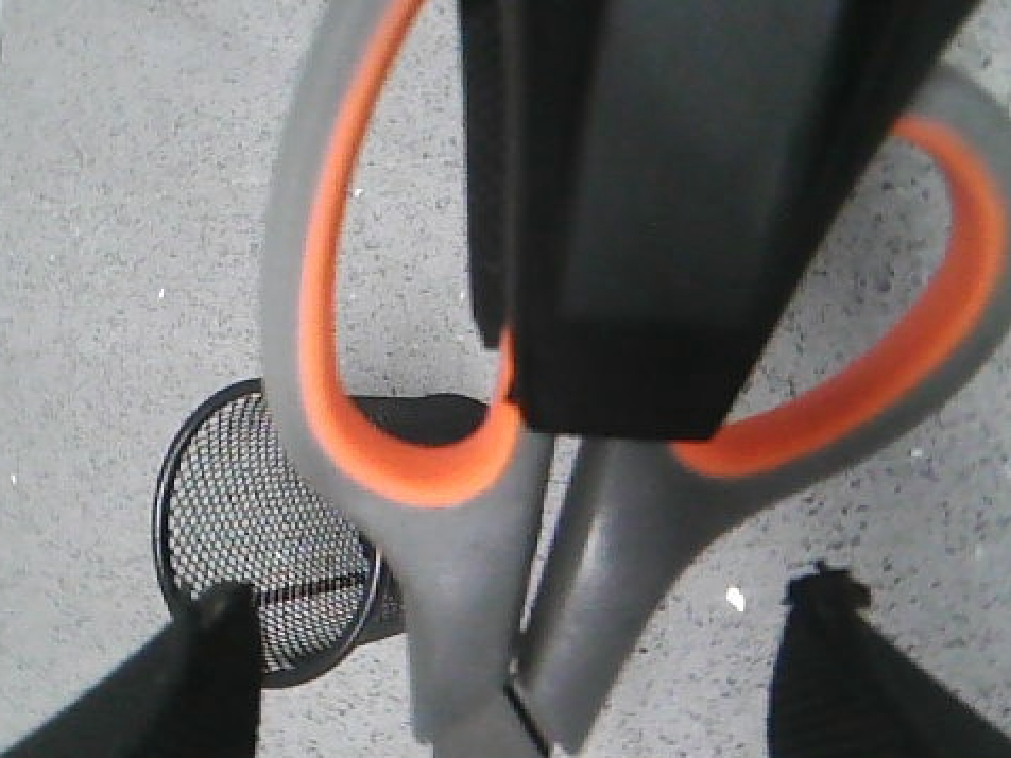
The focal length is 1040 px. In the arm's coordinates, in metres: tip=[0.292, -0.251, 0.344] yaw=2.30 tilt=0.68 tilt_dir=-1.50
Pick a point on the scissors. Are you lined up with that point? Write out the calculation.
Scissors: pixel (504, 695)
Spot straight below the gripper: (550, 650)
Offset right in the image ≈ -0.006 m
Offset up in the image ≈ -0.007 m
Image right, in the arm's axes = (cos(yaw), sin(yaw)) = (cos(2.30), sin(2.30)) = (-0.666, 0.746)
Image up, in the arm's axes = (-sin(yaw), cos(yaw)) = (-0.746, -0.666)
Move = offset right × image right + offset up × image up = -0.006 × (-0.666, 0.746) + (-0.007) × (-0.746, -0.666) = (0.009, 0.000) m
Target = tip + move = (0.292, -0.251) + (0.009, 0.000) = (0.301, -0.251) m
Length of the move = √(0.009² + 0.000²) = 0.009 m
Lined up (within 0.02 m)? 0.009 < 0.02, so yes
